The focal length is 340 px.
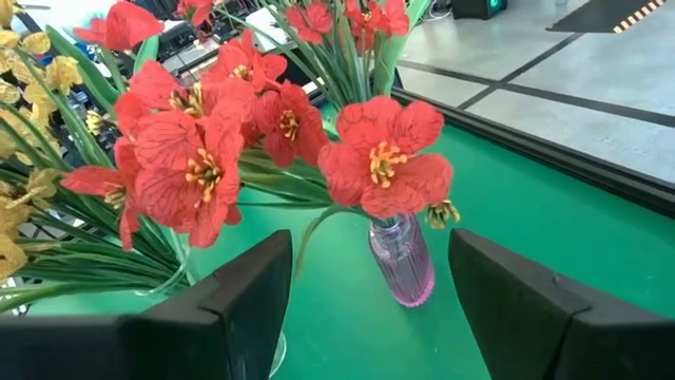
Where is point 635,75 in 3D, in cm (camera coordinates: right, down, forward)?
(151.3, -56.6, 171.5)

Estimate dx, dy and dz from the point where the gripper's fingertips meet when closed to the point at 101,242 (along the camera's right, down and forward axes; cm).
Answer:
(-15.1, 1.4, 9.3)

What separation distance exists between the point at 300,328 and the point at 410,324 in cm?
11.2

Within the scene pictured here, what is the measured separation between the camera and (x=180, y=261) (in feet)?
0.795

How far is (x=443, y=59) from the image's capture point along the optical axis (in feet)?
8.910

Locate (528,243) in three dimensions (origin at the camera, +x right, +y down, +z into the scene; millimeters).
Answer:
(178, 51, 314)

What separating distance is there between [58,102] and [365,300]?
0.285 meters

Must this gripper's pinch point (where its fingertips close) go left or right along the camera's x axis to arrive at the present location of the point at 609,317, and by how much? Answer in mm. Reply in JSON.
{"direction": "right", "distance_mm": 34}

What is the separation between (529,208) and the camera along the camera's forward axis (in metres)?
0.344

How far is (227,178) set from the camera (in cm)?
9.0

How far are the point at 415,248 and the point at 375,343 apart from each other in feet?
0.307

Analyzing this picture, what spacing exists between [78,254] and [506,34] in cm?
308.1

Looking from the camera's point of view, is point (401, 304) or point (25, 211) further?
point (401, 304)

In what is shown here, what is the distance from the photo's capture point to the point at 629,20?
2106 millimetres

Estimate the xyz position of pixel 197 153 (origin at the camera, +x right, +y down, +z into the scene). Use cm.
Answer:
(-3.8, -0.9, 9.5)

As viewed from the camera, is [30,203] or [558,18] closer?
[30,203]

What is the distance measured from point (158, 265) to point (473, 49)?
2929 millimetres

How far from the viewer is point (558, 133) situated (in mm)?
1617

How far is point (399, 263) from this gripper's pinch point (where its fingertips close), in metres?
0.177

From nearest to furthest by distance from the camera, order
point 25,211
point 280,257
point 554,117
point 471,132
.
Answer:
point 280,257 → point 25,211 → point 471,132 → point 554,117

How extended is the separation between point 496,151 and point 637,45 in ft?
7.244

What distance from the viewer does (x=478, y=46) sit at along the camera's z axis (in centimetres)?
264.8

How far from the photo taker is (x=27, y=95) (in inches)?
7.19

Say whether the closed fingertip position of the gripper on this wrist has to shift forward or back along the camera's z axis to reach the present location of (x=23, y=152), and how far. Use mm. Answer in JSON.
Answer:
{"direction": "forward", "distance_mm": 64}

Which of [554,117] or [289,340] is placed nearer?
[289,340]

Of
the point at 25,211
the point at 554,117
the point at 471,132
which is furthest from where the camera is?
the point at 554,117

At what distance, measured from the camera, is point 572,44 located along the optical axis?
7.063 feet
